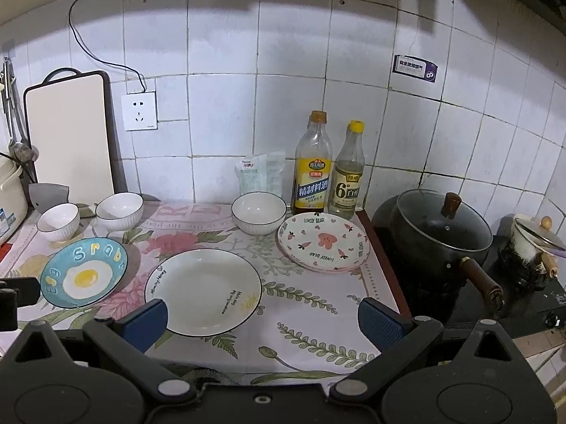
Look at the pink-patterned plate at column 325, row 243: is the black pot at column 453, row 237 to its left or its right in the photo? Right.
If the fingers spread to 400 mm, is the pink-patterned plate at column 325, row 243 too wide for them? Nope.
